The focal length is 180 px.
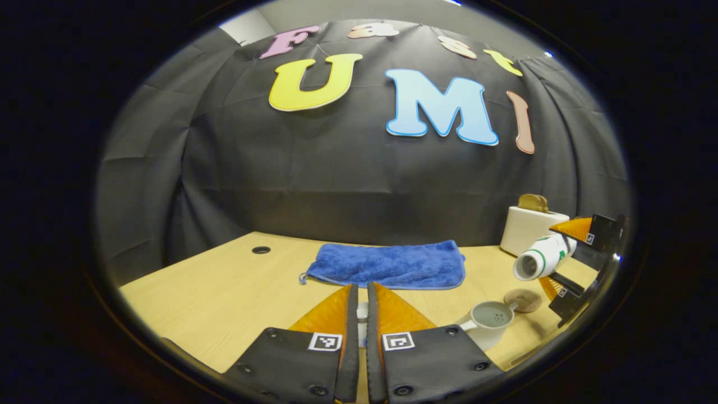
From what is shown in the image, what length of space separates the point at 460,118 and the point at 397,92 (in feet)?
0.752

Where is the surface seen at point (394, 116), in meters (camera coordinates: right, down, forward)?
(0.108, -0.308, 0.484)

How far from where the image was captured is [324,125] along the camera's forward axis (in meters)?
0.511

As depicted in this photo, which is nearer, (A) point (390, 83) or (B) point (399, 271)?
(B) point (399, 271)

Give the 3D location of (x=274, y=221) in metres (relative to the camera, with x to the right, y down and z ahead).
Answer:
(-0.305, 0.070, 0.581)

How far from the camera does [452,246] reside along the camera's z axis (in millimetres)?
416

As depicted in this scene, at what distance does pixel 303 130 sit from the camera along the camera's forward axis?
1.683ft

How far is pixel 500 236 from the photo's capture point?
1.609 ft

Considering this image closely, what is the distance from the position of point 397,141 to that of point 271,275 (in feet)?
1.711

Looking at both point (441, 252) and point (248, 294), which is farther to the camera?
point (441, 252)

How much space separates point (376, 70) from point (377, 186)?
493 mm

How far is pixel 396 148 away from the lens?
0.497 m

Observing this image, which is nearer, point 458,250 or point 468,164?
point 458,250

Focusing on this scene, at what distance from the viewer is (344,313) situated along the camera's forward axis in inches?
3.51

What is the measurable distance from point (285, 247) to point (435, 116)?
2.155ft

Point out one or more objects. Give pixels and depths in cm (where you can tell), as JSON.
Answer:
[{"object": "bottle", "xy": [543, 257]}, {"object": "teapot lid", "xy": [362, 310], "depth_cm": 9.9}, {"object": "table", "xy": [224, 292], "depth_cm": 21.9}]

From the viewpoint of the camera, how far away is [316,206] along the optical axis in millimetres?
552

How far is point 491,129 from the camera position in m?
0.428
